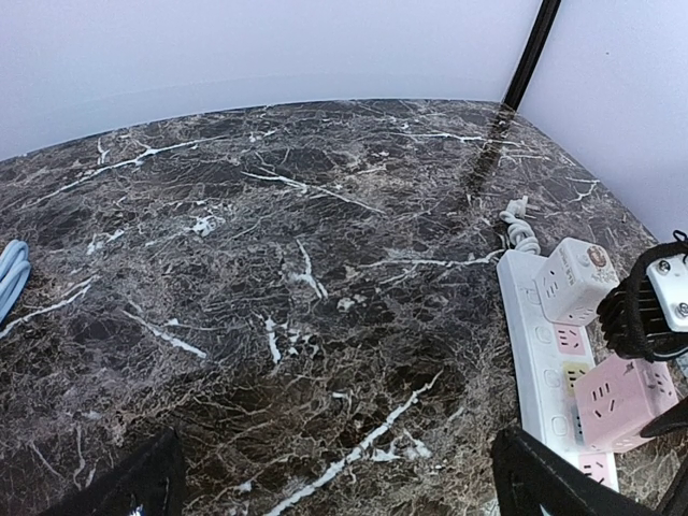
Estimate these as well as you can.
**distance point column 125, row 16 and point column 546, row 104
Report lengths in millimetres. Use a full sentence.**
Going straight from point column 125, row 16 to point column 546, row 104 covers 861 mm.

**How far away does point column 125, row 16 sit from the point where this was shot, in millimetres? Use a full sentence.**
Along the camera's viewing axis, point column 125, row 16 is 362 mm out.

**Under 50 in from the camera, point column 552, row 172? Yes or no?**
Yes

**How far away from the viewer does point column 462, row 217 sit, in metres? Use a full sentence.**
Point column 462, row 217 appears at a camera distance of 0.419 m.

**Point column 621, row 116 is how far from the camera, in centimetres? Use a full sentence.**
The estimated depth of point column 621, row 116 from the camera is 55.7 cm.

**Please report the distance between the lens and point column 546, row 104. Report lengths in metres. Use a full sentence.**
Point column 546, row 104 is at a depth of 0.722 m.

